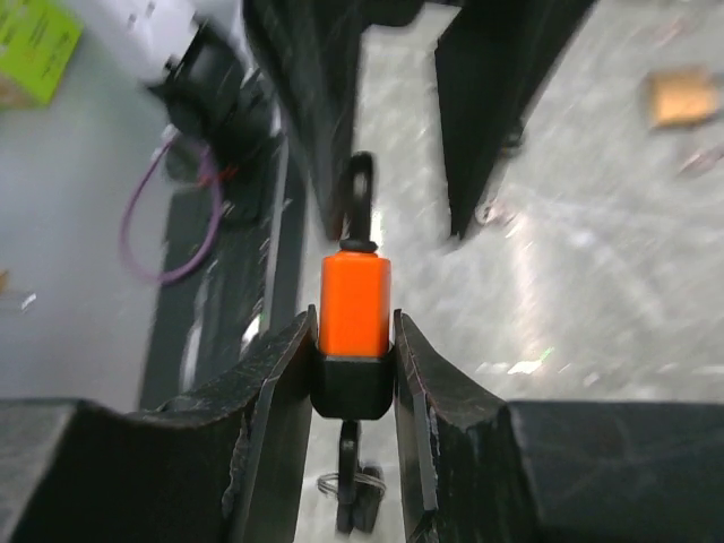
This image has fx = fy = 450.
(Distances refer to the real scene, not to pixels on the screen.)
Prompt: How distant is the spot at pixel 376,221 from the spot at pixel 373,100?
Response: It's about 15.2 cm.

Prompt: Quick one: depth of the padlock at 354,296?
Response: I'd estimate 11.5 cm.

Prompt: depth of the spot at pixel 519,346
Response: Somewhere near 37.3 cm.

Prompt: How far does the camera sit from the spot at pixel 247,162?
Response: Approximately 49.7 cm.

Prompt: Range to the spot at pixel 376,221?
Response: 44.5 cm.

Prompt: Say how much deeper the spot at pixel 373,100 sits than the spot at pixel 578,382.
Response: Roughly 14.5 cm farther from the camera.

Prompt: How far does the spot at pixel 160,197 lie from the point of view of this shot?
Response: Approximately 51.3 cm.

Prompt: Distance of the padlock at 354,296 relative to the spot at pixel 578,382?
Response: That's roughly 30.5 cm.

